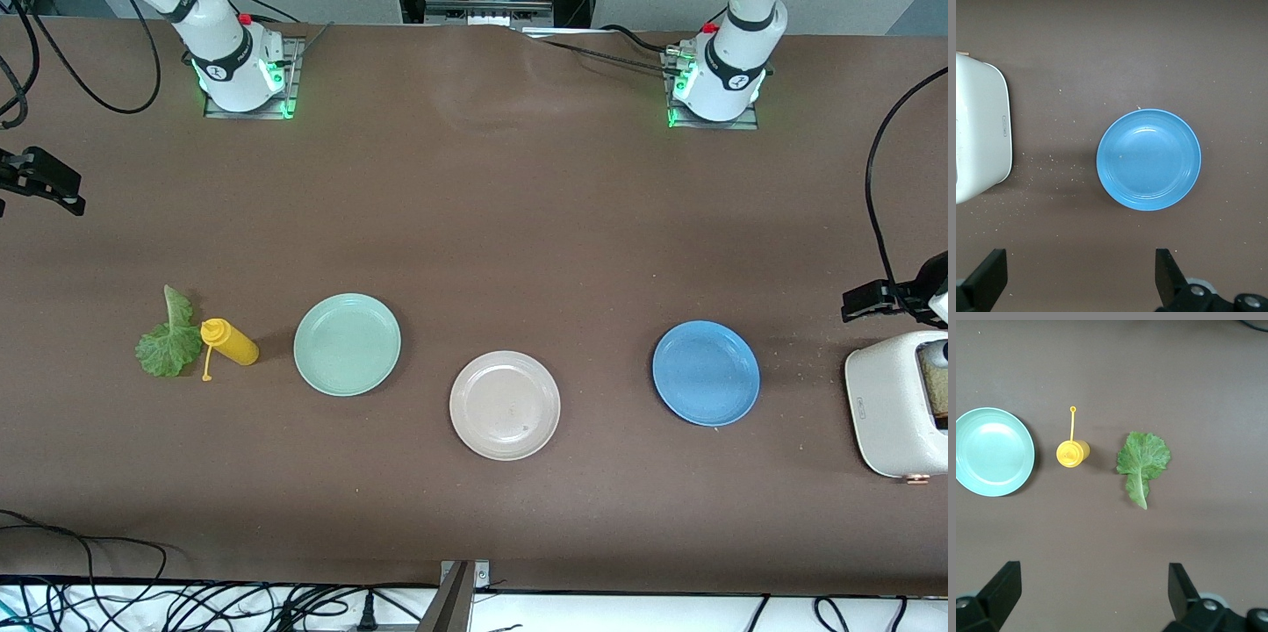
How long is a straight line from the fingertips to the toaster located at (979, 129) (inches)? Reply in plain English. Something like 10.8 inches.
